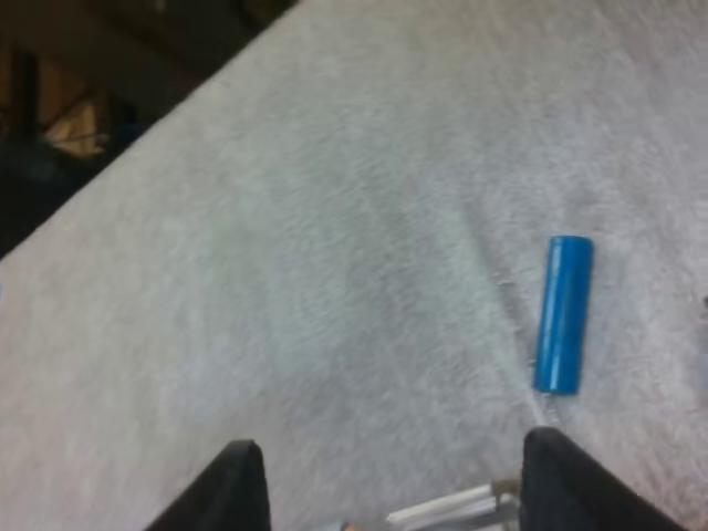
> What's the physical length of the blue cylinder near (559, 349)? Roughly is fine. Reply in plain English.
I'd say 7 cm.
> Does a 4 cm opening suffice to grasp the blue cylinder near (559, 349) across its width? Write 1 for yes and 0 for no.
1
